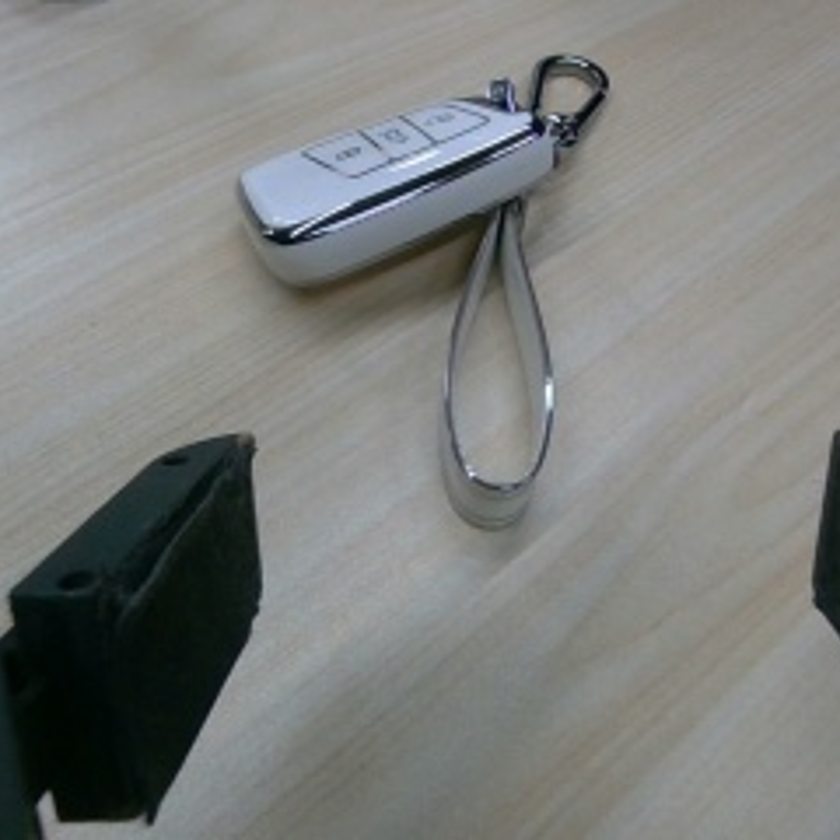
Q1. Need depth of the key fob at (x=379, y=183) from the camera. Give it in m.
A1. The depth is 0.157 meters.

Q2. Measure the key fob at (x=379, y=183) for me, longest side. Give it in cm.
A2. Looks like 6.6 centimeters.

